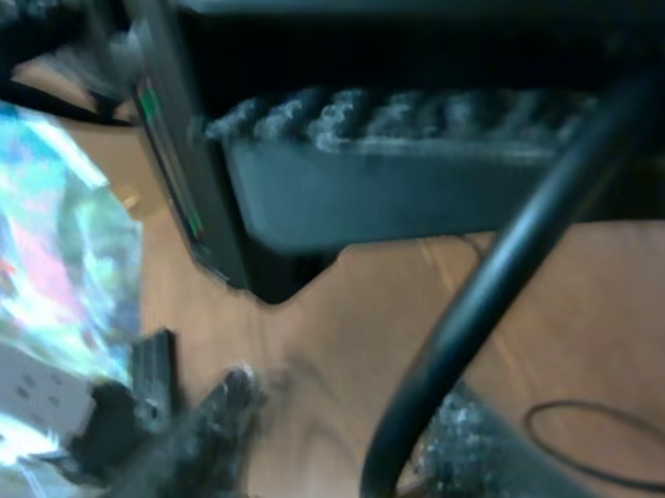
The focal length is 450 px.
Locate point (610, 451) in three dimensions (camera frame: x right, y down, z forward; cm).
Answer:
(24.7, 18.1, 40.0)

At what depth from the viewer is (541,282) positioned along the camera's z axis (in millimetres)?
532

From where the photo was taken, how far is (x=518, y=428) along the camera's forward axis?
0.44 metres

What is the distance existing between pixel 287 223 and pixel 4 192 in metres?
1.01

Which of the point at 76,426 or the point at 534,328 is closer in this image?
the point at 76,426

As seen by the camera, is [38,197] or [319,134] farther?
[38,197]

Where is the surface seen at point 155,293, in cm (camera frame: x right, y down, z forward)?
(-30.3, 7.7, 76.6)

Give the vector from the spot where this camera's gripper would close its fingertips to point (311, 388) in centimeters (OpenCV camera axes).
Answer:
(-2.5, 13.4, 44.9)

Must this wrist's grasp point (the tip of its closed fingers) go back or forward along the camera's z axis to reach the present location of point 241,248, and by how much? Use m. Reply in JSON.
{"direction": "back", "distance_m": 0.024}

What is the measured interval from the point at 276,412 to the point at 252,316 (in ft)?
0.52

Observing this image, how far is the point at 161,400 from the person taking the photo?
0.58 meters

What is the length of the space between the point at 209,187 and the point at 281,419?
51.1cm

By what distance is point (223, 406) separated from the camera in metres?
0.08

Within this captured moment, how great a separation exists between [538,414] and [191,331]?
0.48 meters

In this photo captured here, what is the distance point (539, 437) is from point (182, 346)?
484mm

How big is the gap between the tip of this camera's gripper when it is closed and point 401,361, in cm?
45.0

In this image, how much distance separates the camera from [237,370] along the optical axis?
60.1 centimetres

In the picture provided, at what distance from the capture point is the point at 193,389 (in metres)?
0.60

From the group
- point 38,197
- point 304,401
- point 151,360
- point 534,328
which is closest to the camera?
point 534,328

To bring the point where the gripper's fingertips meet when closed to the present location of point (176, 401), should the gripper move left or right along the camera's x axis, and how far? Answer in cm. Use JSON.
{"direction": "left", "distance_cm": 20.5}

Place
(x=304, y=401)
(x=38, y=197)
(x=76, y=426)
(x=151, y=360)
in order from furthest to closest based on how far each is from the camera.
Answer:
(x=38, y=197) > (x=151, y=360) > (x=304, y=401) > (x=76, y=426)

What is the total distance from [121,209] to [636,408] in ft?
3.01

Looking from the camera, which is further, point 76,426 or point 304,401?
point 304,401

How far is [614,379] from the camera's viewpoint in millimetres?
437

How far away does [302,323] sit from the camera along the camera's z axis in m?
0.61

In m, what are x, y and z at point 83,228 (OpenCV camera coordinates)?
(-0.525, -0.042, 0.938)

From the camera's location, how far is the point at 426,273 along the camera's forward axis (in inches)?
23.52
